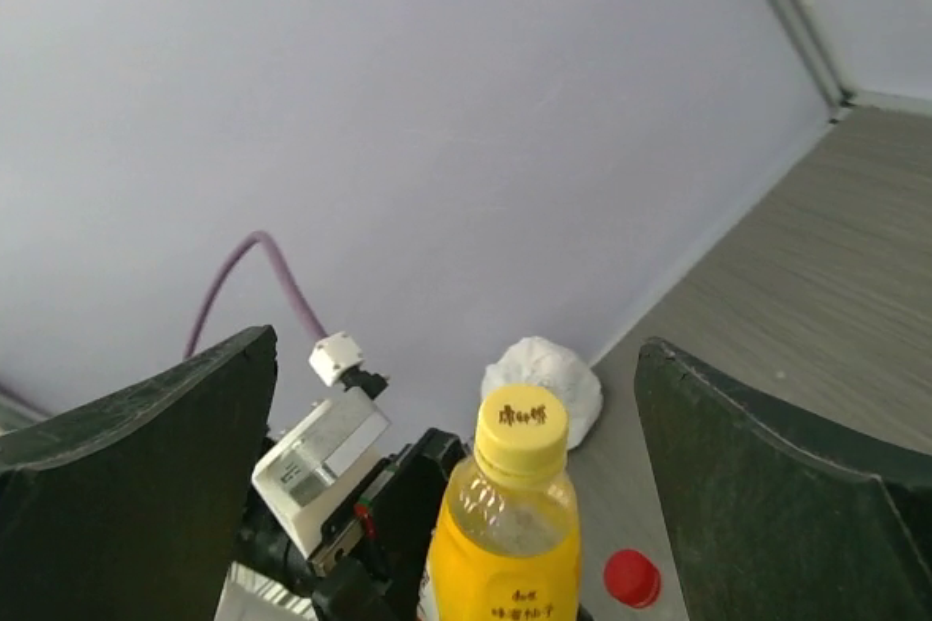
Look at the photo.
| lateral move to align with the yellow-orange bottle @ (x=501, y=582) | 1.6 centimeters right |
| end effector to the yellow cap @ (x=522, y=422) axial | 1.0 centimeters |
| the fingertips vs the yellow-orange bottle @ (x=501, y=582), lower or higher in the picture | higher |
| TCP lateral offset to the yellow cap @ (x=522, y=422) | 2.2 centimeters right |
